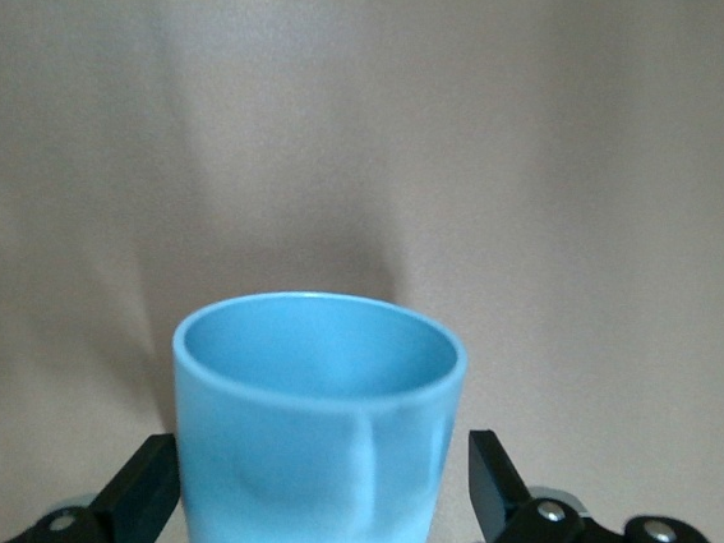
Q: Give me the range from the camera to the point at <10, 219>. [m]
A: The camera is 0.159 metres from the point at <10, 219>.
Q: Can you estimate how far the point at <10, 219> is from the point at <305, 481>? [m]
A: approx 0.130 metres
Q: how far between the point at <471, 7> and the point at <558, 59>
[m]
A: About 0.041 metres.
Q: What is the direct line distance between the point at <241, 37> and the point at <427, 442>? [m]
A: The distance is about 0.143 metres.
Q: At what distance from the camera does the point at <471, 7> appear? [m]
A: Estimated at 0.183 metres.
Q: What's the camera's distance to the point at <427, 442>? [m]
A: The camera is 0.128 metres from the point at <427, 442>.
